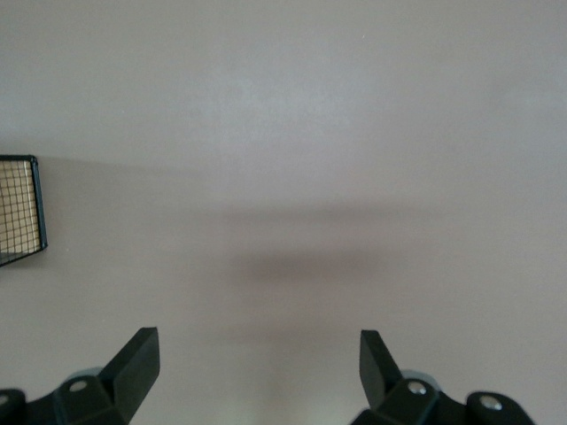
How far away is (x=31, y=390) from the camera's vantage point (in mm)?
628

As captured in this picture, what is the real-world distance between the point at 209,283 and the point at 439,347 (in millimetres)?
418

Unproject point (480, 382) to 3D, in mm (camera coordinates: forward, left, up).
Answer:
(610, -350, -304)

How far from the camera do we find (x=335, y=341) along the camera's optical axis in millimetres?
600

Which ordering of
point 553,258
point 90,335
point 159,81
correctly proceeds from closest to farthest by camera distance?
point 159,81 < point 553,258 < point 90,335

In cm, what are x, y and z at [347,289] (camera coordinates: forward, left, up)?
(58.3, -10.5, -13.0)

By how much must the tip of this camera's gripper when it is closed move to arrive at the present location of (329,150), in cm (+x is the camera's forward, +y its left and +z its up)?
(37.8, -7.9, 15.9)

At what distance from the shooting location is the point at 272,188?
554 millimetres

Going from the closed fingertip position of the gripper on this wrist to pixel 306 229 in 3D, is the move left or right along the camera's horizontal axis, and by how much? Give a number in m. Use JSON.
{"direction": "right", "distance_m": 0.046}

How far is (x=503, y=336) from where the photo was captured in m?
0.594

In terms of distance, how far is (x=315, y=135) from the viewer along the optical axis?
539mm

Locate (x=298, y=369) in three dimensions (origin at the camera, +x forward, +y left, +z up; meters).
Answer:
(0.612, -0.022, -0.279)

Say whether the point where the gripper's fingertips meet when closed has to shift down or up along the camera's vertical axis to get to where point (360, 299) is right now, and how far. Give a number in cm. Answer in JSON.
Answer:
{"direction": "down", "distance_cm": 8.7}

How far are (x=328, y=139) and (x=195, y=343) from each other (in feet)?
1.376

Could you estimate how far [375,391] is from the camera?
12.7 centimetres

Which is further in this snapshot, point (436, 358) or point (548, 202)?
point (436, 358)

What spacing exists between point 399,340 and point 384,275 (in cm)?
12.3

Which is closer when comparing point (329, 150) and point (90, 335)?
point (329, 150)

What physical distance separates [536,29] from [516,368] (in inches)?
22.04

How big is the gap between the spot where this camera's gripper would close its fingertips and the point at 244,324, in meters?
0.458

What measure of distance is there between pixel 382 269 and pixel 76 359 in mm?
569

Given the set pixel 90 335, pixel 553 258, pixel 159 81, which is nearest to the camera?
pixel 159 81

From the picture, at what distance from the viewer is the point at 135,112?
0.536 metres

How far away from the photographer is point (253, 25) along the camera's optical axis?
0.510 metres

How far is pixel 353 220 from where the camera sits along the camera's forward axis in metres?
0.561

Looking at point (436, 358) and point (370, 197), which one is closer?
point (370, 197)

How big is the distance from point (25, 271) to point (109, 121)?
0.303 metres
